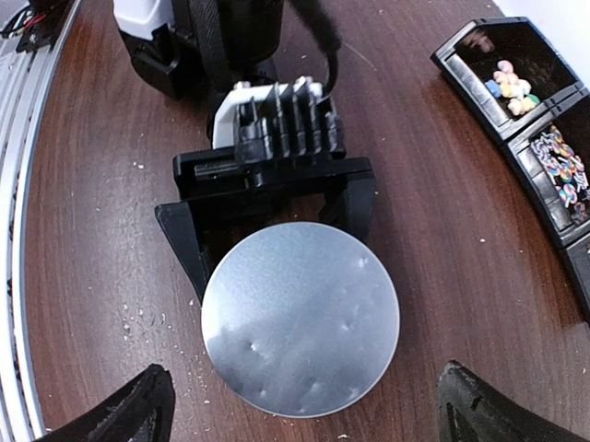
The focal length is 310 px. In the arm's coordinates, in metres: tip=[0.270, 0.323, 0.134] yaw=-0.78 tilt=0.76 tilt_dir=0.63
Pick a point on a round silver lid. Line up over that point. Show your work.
Round silver lid: pixel (300, 318)
Where the gripper would land: (296, 376)
Error right in the picture: about 0.002 m
Error up in the picture: about 0.024 m
Picture right, in the arm's axes = (cos(yaw), sin(yaw)) = (cos(-0.78), sin(-0.78)) = (0.711, -0.703)
Picture up, in the arm's axes = (-sin(yaw), cos(yaw)) = (0.703, 0.711)
Move = error right * picture right + error up * picture up = 0.002 * (0.711, -0.703) + 0.024 * (0.703, 0.711) = (0.018, 0.016) m
New position = tip + move = (0.270, 0.323) + (0.018, 0.016) = (0.288, 0.339) m
Distance to move = sqrt(0.018^2 + 0.016^2) = 0.024 m
Lined up before the move (within 0.02 m)? 0.024 >= 0.02, so no
